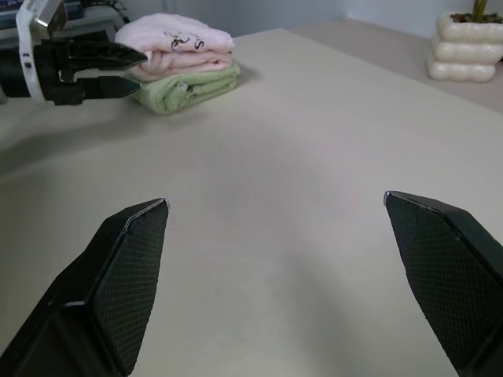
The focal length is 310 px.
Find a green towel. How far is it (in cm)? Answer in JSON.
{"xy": [167, 96], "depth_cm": 42.1}
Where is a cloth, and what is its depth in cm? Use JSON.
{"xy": [181, 45], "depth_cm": 42.3}
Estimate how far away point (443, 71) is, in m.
0.456
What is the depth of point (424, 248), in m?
0.080
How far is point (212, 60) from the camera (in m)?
0.450
